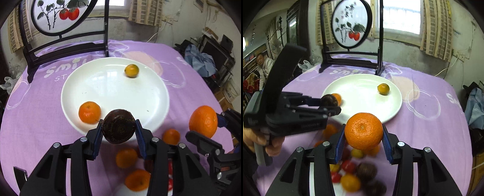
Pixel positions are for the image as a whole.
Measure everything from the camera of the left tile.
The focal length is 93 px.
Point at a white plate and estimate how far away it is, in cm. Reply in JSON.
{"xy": [72, 84], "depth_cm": 21.6}
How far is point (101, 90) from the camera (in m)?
0.231
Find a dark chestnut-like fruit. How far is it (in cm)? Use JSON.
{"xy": [119, 125], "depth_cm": 9.8}
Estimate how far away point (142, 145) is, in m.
0.077
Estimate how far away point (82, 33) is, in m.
0.248
